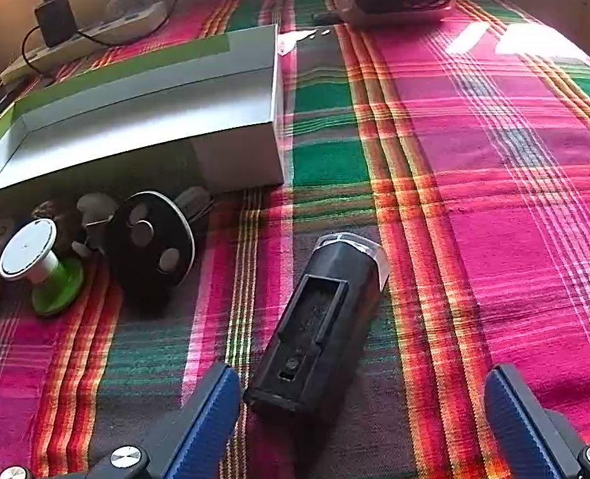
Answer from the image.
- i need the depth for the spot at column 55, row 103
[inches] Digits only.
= 12
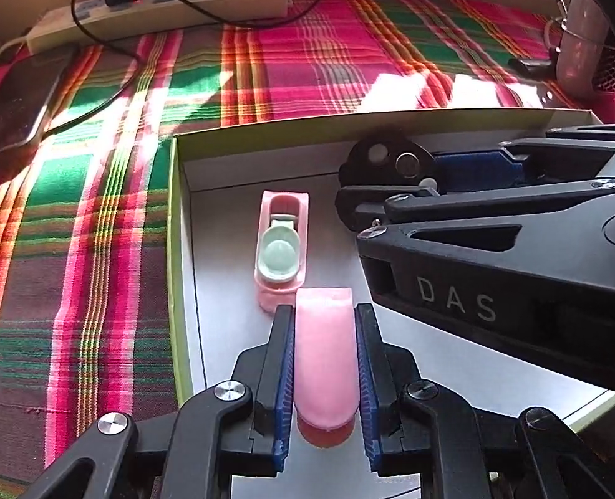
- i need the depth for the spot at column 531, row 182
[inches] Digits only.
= 5
